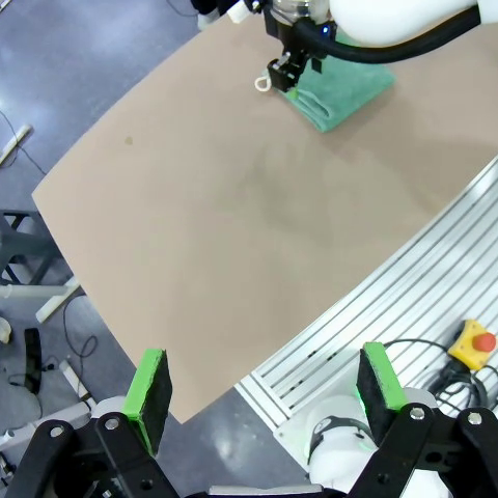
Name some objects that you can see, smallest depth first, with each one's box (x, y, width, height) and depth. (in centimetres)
yellow emergency stop box: [448, 320, 48, 50], 62.3 cm
green folded towel: [284, 56, 111, 76], 64.5 cm

